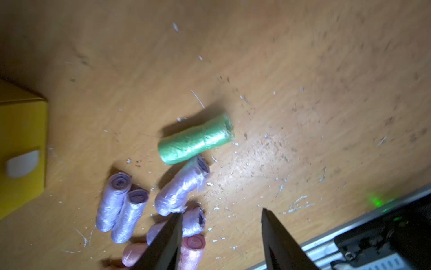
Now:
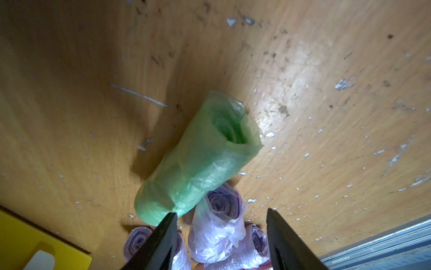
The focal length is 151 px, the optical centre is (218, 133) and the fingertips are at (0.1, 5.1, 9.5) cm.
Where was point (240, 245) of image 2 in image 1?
[189, 214]
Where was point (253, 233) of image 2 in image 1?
[199, 213]
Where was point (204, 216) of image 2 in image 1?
[191, 166]
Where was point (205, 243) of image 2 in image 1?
[178, 187]
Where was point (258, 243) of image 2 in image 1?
[200, 220]
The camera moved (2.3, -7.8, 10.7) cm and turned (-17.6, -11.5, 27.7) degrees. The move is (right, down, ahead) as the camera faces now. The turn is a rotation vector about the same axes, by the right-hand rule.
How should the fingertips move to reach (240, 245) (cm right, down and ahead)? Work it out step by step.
Match in image 1: (189, 214)
Lens distortion: small
Without the rotation = (189, 214) rotated by (17.6, 11.5, -27.7) degrees = (246, 160)
Parallax in y = 160 − 245 = -85 px
Pixels from centre = 160 − 133 = 27 px
Depth = (focal length × move down − pixels from centre × move ahead) / parallax = (151 × (-7.8) − 27 × 10.7) / (-85) = (-1177.8 − 288.9) / (-85) = -1466.7 / (-85) = 17.3 cm
Right of the camera ≈ 2.6 cm
Down from the camera ≈ 11.9 cm
Offset = (right, down, depth) − fingertips = (2.6, 11.9, 17.3) − (0.1, 5.1, 9.5) = (2.5, 6.8, 7.8) cm
Would the fingertips close on that exact spot? no
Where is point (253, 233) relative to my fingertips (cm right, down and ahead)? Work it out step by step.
Match in image 1: (199, 213)
Lens distortion: small
Without the rotation = (199, 213) rotated by (17.6, 11.5, -27.7) degrees = (254, 155)
Parallax in y = 155 − 233 = -78 px
Pixels from centre = 155 − 133 = 22 px
Depth = (focal length × move down − pixels from centre × move ahead) / parallax = (151 × (-7.8) − 22 × 10.7) / (-78) = (-1177.8 − 235.4) / (-78) = -1413.2 / (-78) = 18.1 cm
Right of the camera ≈ 4.3 cm
Down from the camera ≈ 11.1 cm
Offset = (right, down, depth) − fingertips = (4.3, 11.1, 18.1) − (0.1, 5.1, 9.5) = (4.2, 6.0, 8.6) cm
Would the fingertips close on that exact spot? no
